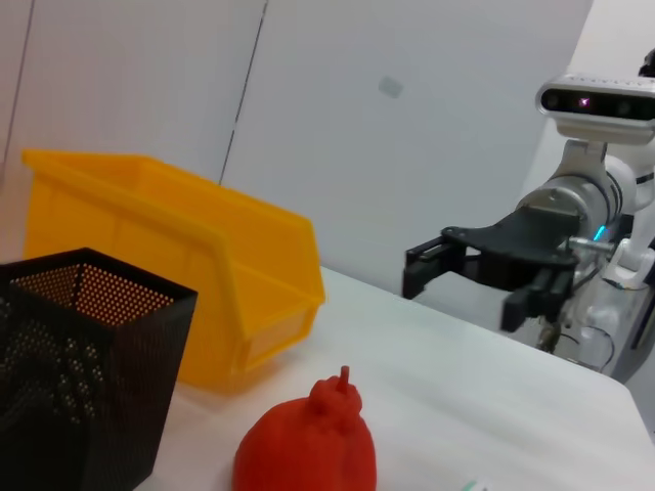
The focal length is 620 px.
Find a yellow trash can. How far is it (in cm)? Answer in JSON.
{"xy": [247, 253], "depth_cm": 54.9}
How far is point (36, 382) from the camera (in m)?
0.274
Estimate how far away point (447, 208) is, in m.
0.828
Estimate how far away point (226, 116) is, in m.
0.858
